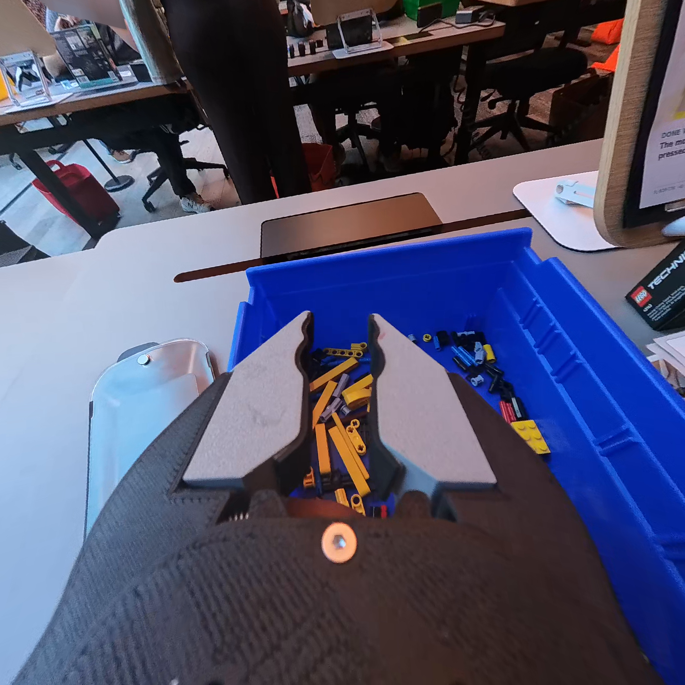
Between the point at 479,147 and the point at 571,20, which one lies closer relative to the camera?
the point at 571,20

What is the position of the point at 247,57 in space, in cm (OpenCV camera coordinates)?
(-26.1, -78.4, 78.9)

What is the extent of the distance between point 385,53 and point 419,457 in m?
1.580

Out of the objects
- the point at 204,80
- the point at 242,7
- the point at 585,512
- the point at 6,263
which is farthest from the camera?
the point at 204,80

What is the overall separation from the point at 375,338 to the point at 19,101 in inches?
80.10

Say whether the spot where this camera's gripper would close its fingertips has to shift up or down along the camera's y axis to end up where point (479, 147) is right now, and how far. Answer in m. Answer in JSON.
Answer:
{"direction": "up", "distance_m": 1.318}

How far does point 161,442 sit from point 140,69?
6.005ft

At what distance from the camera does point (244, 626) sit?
4.1 centimetres

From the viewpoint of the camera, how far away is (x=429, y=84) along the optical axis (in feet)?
5.370

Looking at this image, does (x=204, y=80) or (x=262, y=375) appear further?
(x=204, y=80)

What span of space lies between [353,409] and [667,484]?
17.7cm

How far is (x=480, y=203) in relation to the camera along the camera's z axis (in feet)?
1.367

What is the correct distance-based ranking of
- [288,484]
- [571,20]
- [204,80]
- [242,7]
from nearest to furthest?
[288,484], [242,7], [204,80], [571,20]

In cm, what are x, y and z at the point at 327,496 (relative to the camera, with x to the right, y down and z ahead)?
(-1.1, 11.1, 20.7)

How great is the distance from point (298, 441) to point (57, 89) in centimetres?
215.0

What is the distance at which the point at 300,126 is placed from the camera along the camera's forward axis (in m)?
2.774

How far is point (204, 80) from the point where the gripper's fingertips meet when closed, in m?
1.069

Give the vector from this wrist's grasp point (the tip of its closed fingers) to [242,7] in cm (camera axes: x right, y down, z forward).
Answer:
(-25.1, -82.4, 56.7)

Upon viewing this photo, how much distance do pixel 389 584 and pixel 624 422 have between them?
174 mm

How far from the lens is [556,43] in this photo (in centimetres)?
184.6

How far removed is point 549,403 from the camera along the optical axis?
0.198 meters

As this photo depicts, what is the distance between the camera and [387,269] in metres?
0.226

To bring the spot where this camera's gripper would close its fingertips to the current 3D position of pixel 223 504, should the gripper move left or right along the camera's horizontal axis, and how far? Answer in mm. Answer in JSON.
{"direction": "left", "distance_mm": 24}

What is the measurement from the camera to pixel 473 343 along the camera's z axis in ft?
0.883

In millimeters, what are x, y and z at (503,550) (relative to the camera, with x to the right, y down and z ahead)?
(28, 36, 49)

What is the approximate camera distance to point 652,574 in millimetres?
138
